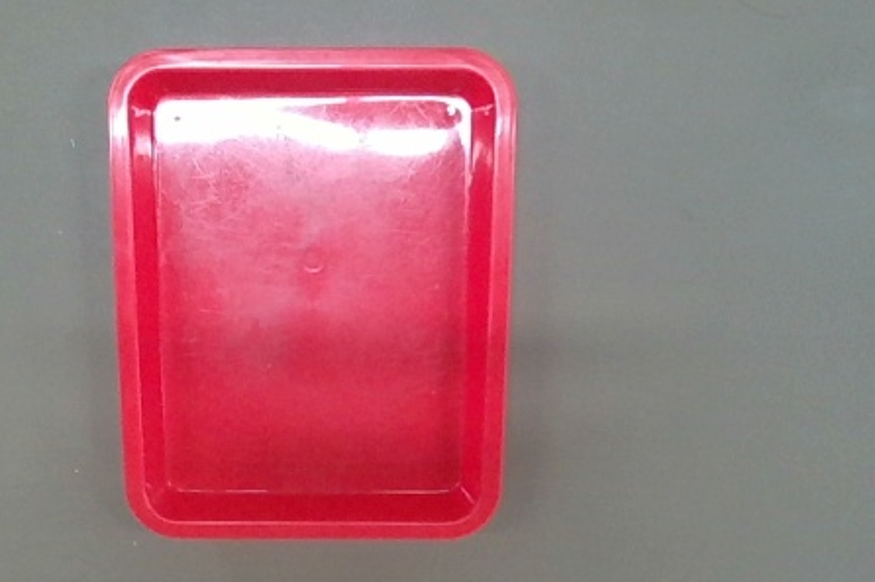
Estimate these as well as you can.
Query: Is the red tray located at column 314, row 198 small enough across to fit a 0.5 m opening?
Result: Yes.
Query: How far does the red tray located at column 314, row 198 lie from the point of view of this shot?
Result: 0.526 m.
